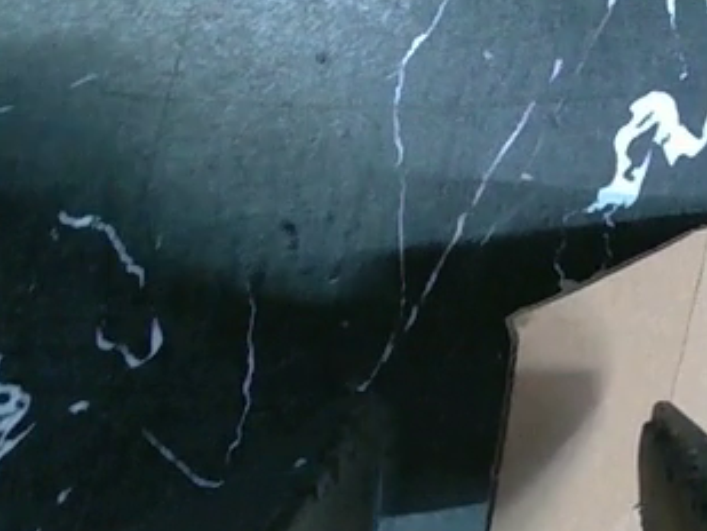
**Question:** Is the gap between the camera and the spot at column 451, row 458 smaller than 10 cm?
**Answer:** no

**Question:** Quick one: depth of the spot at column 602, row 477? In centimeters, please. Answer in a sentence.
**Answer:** I'd estimate 18.0 cm.

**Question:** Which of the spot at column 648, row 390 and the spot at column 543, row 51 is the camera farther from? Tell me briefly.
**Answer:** Probably the spot at column 648, row 390.

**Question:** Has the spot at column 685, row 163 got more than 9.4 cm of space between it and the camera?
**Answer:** yes

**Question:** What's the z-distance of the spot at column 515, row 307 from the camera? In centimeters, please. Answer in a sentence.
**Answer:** It's about 16.2 cm away.

